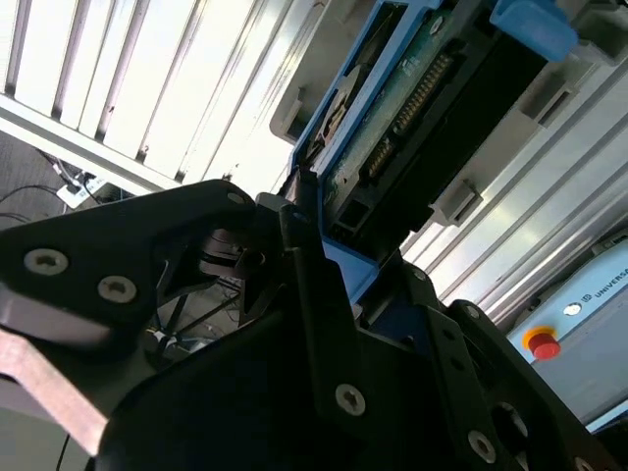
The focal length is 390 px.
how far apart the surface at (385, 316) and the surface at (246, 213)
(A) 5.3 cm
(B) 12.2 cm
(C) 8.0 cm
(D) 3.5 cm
A
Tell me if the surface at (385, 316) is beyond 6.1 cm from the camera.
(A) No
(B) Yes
B
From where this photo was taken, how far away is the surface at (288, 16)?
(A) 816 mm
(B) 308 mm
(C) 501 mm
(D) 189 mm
B
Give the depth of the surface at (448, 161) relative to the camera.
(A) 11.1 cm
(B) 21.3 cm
A
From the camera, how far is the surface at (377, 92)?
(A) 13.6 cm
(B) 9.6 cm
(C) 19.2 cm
A
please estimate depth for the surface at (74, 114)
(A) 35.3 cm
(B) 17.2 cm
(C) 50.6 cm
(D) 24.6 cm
A
